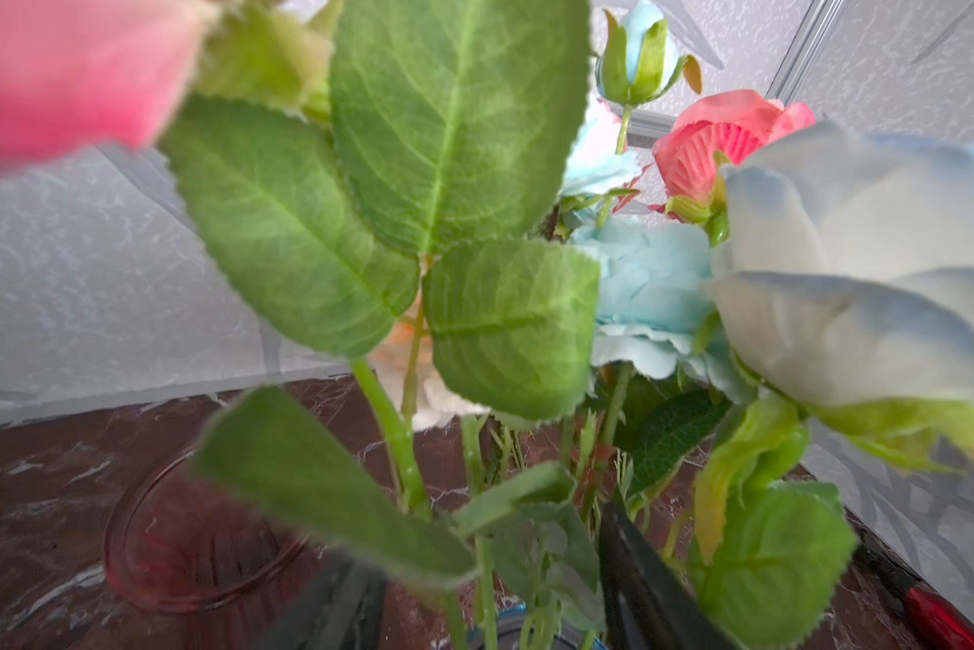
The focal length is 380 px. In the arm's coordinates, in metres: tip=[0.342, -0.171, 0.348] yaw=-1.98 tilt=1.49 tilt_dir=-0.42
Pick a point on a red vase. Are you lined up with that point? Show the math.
Red vase: pixel (174, 556)
Going straight down, the gripper lands at: (490, 528)
Gap right in the picture: about -0.139 m
Gap up in the picture: about 0.057 m, ignoring height (the point only appears below the landing spot because of the viewpoint)
Picture right, in the arm's axes = (cos(yaw), sin(yaw)) = (cos(-1.98), sin(-1.98)) = (-0.398, -0.917)
Picture up, in the arm's axes = (-sin(yaw), cos(yaw)) = (0.917, -0.398)
Move = gap right * picture right + gap up * picture up = -0.139 * (-0.398, -0.917) + 0.057 * (0.917, -0.398) = (0.108, 0.105) m
Goal = tip + move = (0.342, -0.171) + (0.108, 0.105) = (0.450, -0.066) m
Distance to move = sqrt(0.108^2 + 0.105^2) = 0.151 m
Lined up (within 0.02 m)? 0.151 >= 0.02, so no
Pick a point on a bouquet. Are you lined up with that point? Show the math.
Bouquet: pixel (406, 169)
Going straight down, the gripper lands at: (490, 528)
Gap right in the picture: about -0.029 m
Gap up in the picture: about 0.011 m
Picture right, in the arm's axes = (cos(yaw), sin(yaw)) = (cos(-1.98), sin(-1.98)) = (-0.398, -0.917)
Picture up, in the arm's axes = (-sin(yaw), cos(yaw)) = (0.917, -0.398)
Move = gap right * picture right + gap up * picture up = -0.029 * (-0.398, -0.917) + 0.011 * (0.917, -0.398) = (0.022, 0.022) m
Goal = tip + move = (0.342, -0.171) + (0.022, 0.022) = (0.364, -0.149) m
Distance to move = sqrt(0.022^2 + 0.022^2) = 0.031 m
Lined up (within 0.02 m)? 0.031 >= 0.02, so no
